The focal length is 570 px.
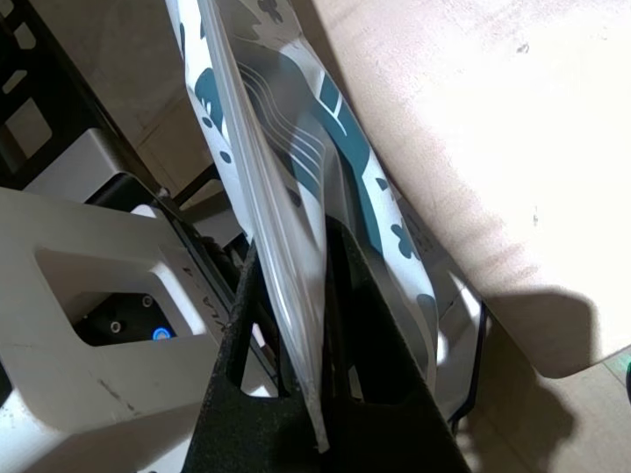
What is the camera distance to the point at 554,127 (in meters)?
0.29

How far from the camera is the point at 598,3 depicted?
11.15 inches

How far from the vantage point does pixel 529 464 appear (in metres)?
1.00

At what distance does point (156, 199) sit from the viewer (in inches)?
19.24

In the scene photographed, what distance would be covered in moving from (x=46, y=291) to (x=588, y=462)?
0.97 meters

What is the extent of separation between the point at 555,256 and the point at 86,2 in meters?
1.40

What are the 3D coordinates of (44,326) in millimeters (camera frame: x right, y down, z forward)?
(-124, 41, 245)

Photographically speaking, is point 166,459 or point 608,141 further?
point 166,459

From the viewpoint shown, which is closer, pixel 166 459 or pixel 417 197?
pixel 417 197

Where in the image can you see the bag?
(258, 103)

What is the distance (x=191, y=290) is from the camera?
0.43 m

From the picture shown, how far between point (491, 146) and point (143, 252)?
0.793 feet

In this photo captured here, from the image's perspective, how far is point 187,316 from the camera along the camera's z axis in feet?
1.34

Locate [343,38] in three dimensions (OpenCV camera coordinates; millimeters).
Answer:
(14, -112, 321)

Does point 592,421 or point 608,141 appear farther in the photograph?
point 592,421

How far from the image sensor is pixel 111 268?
14.09 inches

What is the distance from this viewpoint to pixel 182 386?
0.32 meters

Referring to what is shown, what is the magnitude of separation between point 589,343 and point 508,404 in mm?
806
